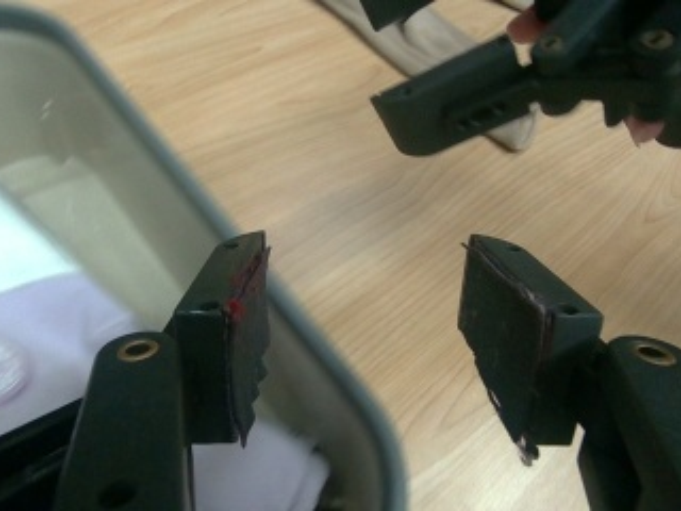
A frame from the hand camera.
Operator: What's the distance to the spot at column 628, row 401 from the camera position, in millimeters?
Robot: 63 millimeters from the camera.
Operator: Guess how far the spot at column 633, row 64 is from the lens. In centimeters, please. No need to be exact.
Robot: It's 11 centimeters away.
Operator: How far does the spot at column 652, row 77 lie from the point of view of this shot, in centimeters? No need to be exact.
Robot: Looks like 11 centimeters.
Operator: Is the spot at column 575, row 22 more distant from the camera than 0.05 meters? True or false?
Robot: True.
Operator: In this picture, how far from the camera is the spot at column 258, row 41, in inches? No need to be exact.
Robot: Depth: 14 inches.
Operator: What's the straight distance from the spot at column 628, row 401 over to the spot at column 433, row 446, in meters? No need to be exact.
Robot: 0.18 meters
